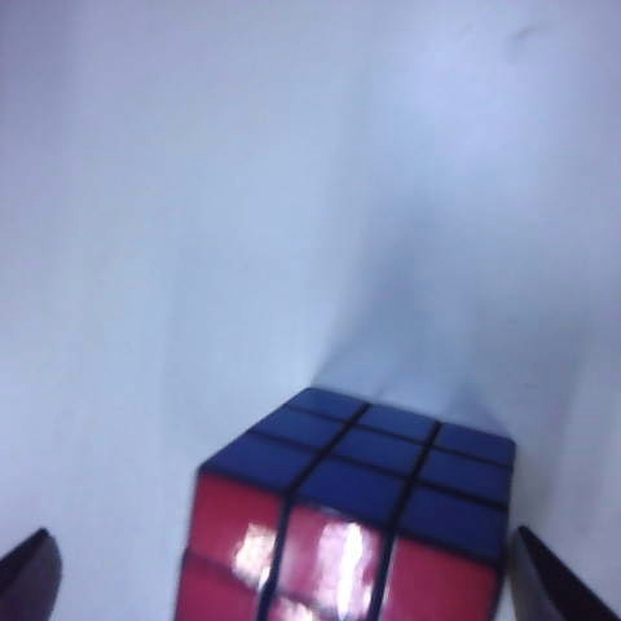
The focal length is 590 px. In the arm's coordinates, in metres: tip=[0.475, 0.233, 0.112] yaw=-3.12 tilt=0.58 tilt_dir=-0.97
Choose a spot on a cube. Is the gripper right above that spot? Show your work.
Cube: pixel (349, 510)
Going straight down, the gripper lands at: (308, 513)
Offset right in the image ≈ 0.008 m
Offset up in the image ≈ 0.001 m
Image right, in the arm's axes = (cos(yaw), sin(yaw)) = (cos(-3.12), sin(-3.12)) = (-1.000, -0.022)
Image up, in the arm's axes = (-sin(yaw), cos(yaw)) = (0.022, -1.000)
Move = offset right * image right + offset up * image up = 0.008 * (-1.000, -0.022) + 0.001 * (0.022, -1.000) = (-0.008, -0.001) m
Goal = tip + move = (0.475, 0.233) + (-0.008, -0.001) = (0.467, 0.232) m
Distance to move = sqrt((-0.008)^2 + (-0.001)^2) = 0.008 m
Lined up (within 0.02 m)? 0.008 < 0.02, so yes
